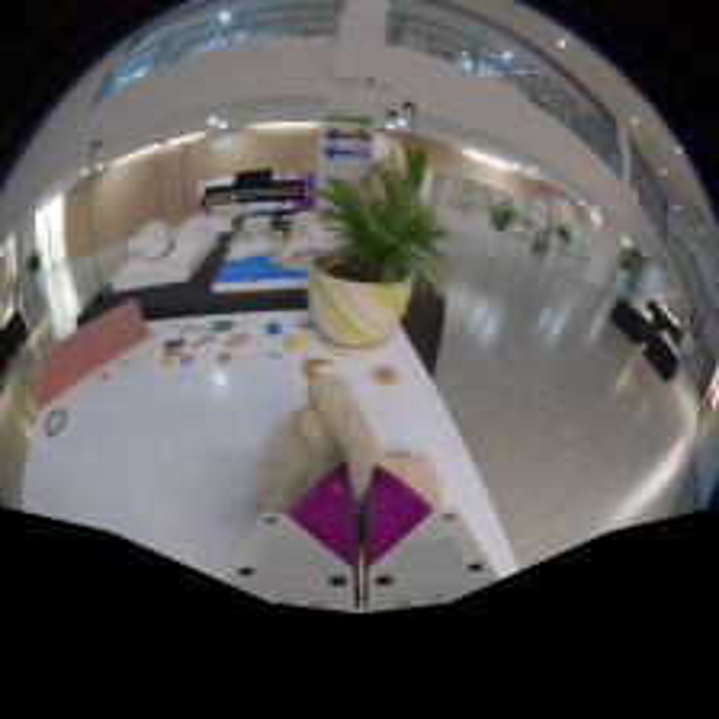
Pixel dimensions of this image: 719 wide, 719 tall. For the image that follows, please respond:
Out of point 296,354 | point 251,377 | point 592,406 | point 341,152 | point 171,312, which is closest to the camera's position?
point 251,377

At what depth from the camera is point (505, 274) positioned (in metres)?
3.742

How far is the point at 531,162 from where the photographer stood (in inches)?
134.19

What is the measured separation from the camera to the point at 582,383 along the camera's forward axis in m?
1.862

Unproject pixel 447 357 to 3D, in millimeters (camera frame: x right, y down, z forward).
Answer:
(618, -4, 1917)

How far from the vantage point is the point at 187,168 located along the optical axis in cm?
348.6

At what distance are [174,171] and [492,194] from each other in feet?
21.471

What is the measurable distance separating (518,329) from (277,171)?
15.378 ft

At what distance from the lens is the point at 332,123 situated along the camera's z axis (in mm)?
2366

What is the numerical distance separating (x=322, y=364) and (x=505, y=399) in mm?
1556

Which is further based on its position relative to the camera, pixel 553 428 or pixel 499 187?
pixel 499 187

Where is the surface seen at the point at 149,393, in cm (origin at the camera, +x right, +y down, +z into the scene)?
(-34.8, 5.7, 36.3)

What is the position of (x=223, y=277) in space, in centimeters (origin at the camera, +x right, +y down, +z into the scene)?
(-38.8, -22.9, 70.7)

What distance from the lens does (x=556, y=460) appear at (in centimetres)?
126.1

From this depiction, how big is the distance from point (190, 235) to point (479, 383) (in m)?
1.800

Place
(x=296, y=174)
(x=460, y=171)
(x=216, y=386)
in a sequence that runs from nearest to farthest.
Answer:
(x=216, y=386) < (x=296, y=174) < (x=460, y=171)

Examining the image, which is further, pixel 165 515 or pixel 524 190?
pixel 524 190

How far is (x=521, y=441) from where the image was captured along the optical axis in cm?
137.4

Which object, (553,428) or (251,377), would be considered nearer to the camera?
(251,377)

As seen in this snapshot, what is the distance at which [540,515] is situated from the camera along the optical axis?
99.7 centimetres

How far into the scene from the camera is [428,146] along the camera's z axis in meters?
4.204

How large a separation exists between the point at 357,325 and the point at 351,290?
6.3cm

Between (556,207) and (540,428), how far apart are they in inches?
277.45
